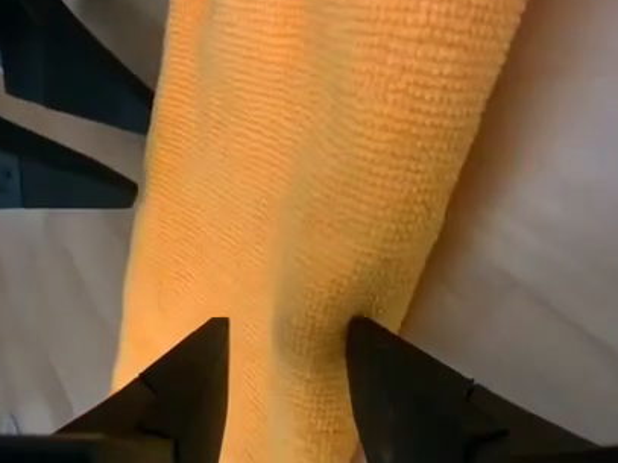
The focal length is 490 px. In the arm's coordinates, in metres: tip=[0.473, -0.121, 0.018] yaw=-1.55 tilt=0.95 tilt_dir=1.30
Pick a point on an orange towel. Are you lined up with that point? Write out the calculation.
Orange towel: at (328, 70)
Where the gripper would land if lowered vertically: (306, 337)
Gap right in the image ~ 0.005 m
Gap up in the image ~ 0.058 m
Image right, in the arm's axes = (cos(yaw), sin(yaw)) = (cos(-1.55), sin(-1.55)) = (0.021, -1.000)
Image up, in the arm's axes = (-sin(yaw), cos(yaw)) = (1.000, 0.021)
Move = gap right * image right + gap up * image up = 0.005 * (0.021, -1.000) + 0.058 * (1.000, 0.021) = (0.058, -0.004) m
Target = tip + move = (0.473, -0.121) + (0.058, -0.004) = (0.531, -0.125) m
Length of the move = sqrt(0.058**2 + (-0.004)**2) = 0.058 m
Lined up (within 0.02 m)? 0.058 >= 0.02, so no
